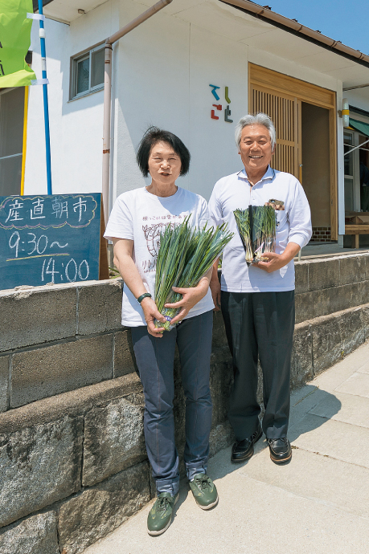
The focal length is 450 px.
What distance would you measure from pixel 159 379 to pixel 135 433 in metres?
0.42

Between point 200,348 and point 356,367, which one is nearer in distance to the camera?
point 200,348

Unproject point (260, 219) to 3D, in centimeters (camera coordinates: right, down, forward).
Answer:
(44, -33, 260)

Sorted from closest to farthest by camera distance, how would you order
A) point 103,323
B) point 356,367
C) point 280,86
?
point 103,323 < point 356,367 < point 280,86

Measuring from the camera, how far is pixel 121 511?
95.8 inches

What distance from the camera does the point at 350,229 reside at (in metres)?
8.70

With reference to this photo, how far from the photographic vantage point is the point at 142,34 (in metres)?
5.49

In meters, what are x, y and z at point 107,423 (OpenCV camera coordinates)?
(-0.41, 0.77, 2.38)

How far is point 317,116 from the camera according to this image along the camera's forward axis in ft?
28.7

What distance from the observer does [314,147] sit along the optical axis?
8781 mm

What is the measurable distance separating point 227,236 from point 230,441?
156 centimetres

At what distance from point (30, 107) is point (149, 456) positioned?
20.2ft

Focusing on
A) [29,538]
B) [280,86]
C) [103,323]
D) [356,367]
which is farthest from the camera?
[280,86]

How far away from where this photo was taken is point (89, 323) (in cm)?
244

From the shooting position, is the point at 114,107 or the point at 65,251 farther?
the point at 114,107

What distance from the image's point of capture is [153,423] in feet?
7.70

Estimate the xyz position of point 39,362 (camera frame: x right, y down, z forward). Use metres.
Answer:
(-0.71, 0.42, 2.21)

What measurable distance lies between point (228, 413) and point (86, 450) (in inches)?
41.2

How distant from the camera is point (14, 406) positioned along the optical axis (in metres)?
2.11

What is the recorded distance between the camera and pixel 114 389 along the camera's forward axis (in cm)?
245

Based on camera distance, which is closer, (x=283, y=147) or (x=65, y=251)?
(x=65, y=251)

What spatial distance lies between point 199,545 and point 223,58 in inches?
239

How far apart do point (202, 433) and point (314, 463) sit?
0.92m
